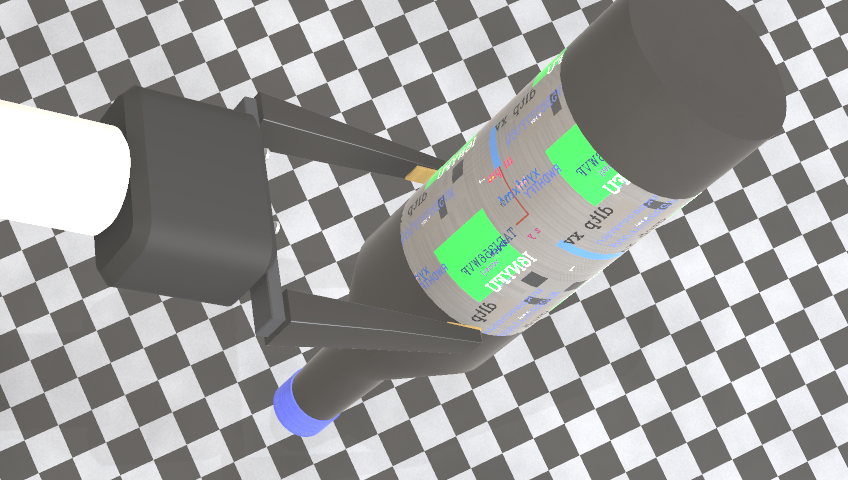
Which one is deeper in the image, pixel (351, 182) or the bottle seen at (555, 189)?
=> pixel (351, 182)
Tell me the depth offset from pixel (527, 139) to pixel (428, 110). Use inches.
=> roughly 9.2 in
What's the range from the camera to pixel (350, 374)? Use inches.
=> roughly 28.1 in
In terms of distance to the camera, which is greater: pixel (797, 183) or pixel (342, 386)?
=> pixel (797, 183)
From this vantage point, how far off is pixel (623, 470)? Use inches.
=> roughly 31.2 in
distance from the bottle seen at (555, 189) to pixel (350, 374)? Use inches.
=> roughly 7.0 in
